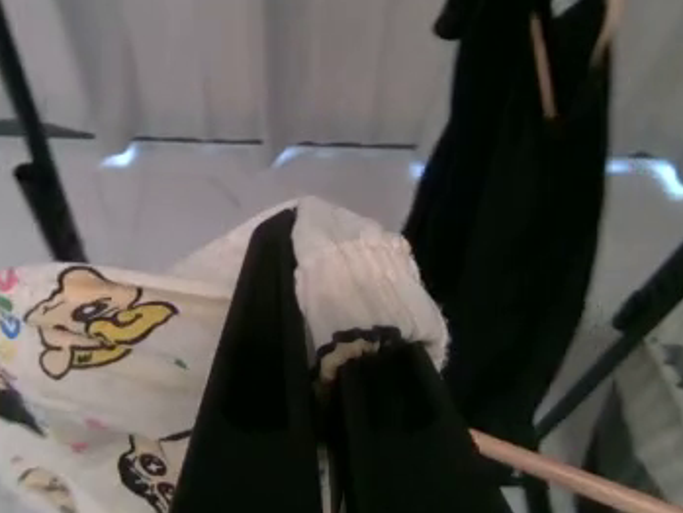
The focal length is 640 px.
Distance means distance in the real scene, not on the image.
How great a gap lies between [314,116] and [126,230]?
0.55 m

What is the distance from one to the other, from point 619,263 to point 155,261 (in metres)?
1.07

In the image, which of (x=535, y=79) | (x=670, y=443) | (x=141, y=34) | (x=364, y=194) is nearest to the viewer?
(x=535, y=79)

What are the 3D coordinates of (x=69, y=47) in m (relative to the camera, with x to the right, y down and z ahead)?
(-0.604, -0.466, 1.329)

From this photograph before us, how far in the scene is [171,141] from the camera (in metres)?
1.62

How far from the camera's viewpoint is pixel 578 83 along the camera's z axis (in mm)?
483

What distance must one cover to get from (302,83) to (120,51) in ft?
1.43

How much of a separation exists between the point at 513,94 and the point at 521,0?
0.07 metres

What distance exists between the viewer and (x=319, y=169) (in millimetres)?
1630

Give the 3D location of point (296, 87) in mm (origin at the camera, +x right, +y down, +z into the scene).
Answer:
(-113, -414, 1539)

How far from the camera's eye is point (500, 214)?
23.15 inches

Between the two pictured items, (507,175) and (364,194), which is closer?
(507,175)

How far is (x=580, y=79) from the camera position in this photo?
48.0 centimetres

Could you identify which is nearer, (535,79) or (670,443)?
(535,79)

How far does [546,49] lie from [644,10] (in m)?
1.05

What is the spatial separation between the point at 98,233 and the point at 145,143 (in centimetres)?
30.2

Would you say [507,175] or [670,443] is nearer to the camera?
[507,175]

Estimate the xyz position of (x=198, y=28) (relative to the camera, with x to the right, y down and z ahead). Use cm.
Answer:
(-32.1, -51.3, 138.1)

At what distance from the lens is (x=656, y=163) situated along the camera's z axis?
5.692 feet

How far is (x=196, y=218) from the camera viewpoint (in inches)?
59.23

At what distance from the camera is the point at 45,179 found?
0.59 meters

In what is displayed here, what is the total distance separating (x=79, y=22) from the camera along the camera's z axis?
4.253ft

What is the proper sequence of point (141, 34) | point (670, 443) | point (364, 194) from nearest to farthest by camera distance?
point (670, 443) < point (141, 34) < point (364, 194)
